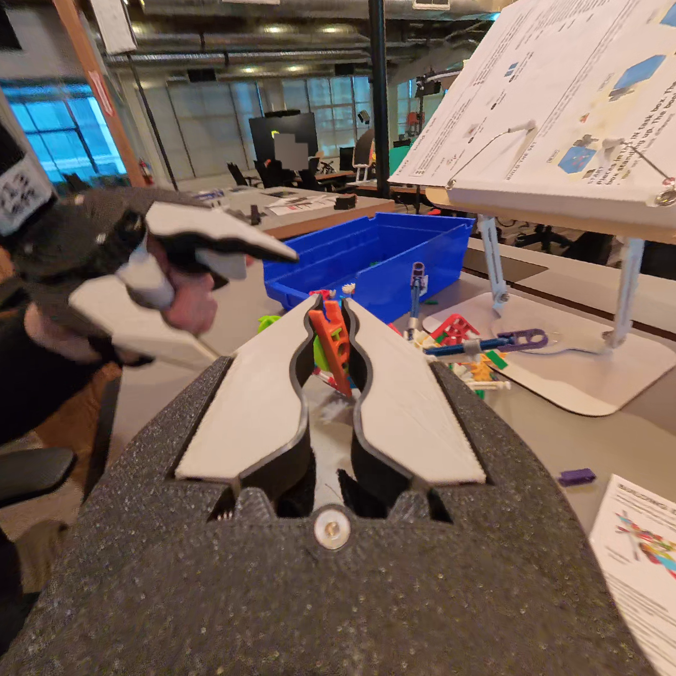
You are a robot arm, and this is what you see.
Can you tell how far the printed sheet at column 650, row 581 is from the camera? 17.3 cm or so.
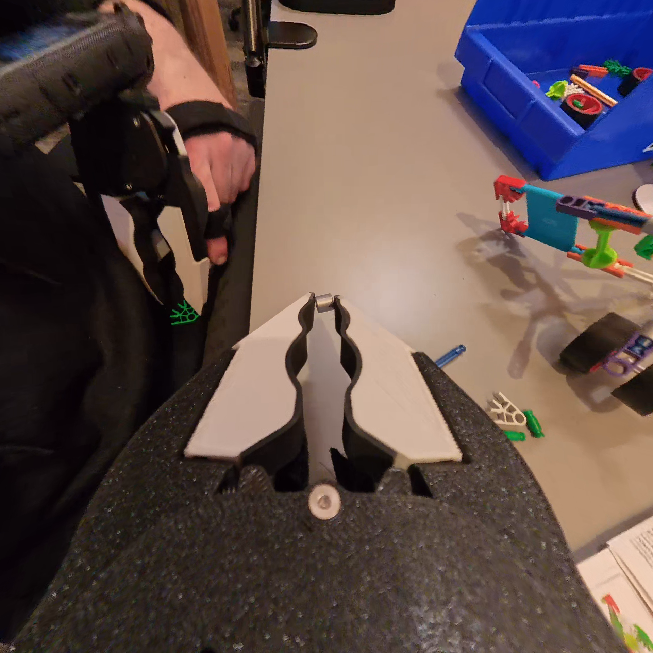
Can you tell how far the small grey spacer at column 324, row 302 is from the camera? 14.7 cm or so.
